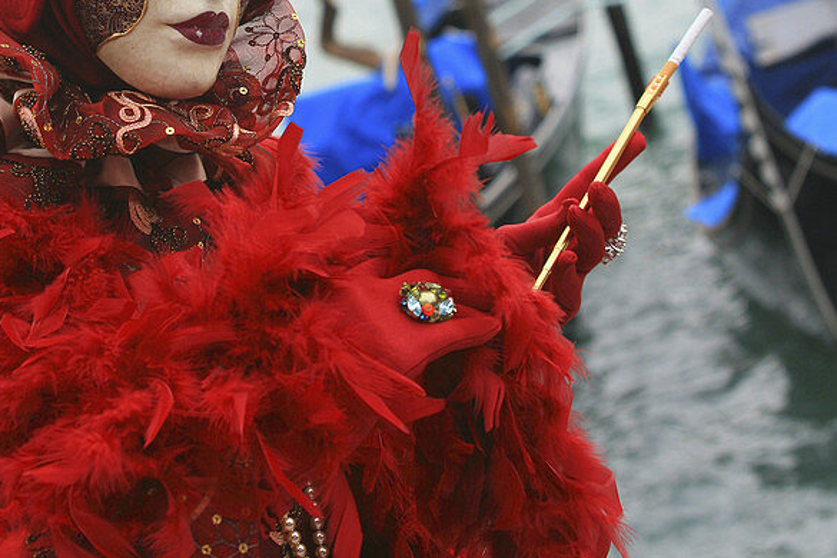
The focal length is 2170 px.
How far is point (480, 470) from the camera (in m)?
1.797
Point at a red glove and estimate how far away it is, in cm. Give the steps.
Pixel: (581, 226)
Edge pixels: (545, 286), (637, 130)
Apparent span = √((637 - 545)² + (286 - 130)²) = 181 px
True span ≈ 15.2 cm
Depth = focal length × true span / apparent span = 2170 × 15.2 / 181 = 182.2 cm
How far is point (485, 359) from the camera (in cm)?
174.9
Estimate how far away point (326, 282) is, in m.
1.743
